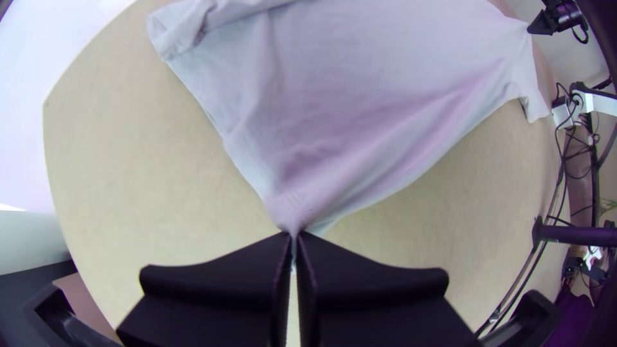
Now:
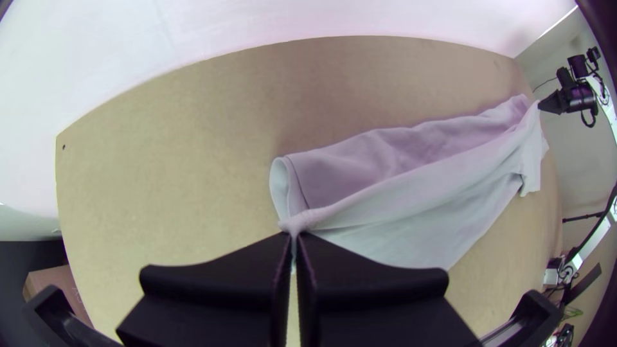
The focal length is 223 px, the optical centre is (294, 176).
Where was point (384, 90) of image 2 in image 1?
out of view
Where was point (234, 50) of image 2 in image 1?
out of view
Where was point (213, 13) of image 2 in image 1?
out of view
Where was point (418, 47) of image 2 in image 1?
out of view
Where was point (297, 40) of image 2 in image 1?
out of view
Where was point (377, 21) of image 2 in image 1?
out of view
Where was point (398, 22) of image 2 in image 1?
out of view
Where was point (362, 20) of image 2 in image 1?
out of view
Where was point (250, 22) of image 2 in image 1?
out of view
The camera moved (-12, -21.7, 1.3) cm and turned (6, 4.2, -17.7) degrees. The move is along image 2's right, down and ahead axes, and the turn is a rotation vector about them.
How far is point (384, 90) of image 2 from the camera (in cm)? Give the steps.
Same point in image 1: out of view, so can't triangulate
Depth by eye ≈ 23.8 cm
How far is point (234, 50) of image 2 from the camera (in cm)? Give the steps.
Same point in image 1: out of view, so can't triangulate
Depth by eye ≈ 22.1 cm
